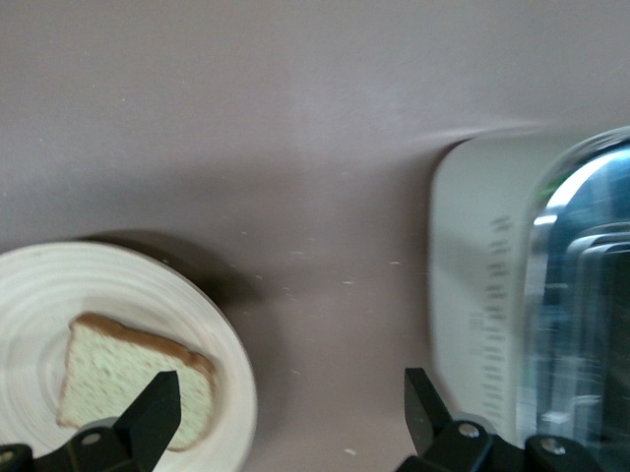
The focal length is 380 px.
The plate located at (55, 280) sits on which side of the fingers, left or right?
left
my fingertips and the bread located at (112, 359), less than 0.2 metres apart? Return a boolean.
false
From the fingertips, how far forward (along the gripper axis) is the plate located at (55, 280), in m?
0.172
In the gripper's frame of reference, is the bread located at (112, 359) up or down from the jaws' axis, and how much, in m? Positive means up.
-0.072
